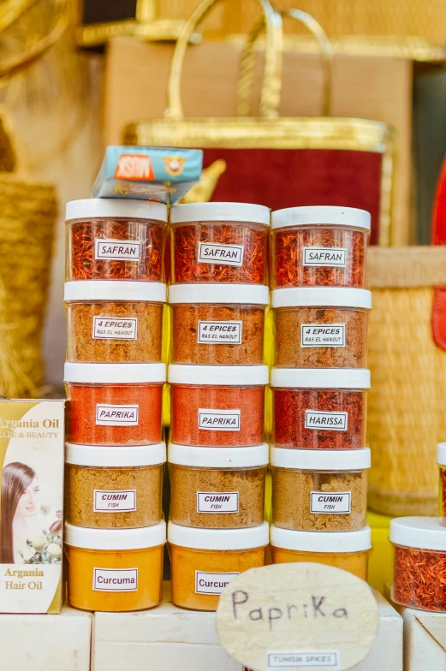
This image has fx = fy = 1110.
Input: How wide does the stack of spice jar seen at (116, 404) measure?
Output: About 2.6 in.
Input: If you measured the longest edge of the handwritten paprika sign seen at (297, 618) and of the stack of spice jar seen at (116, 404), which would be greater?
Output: The stack of spice jar.
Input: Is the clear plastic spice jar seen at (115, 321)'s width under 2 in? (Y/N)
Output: N.
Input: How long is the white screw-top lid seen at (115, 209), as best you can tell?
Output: About 2.8 in.
